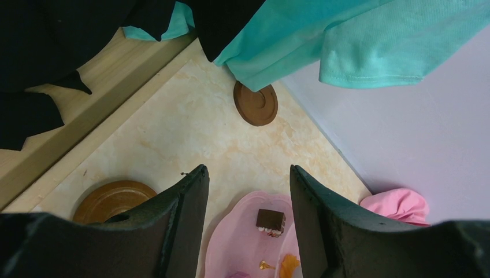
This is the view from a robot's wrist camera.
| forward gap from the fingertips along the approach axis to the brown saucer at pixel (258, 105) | 11.7 inches. |
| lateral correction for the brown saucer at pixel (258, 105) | Right. |
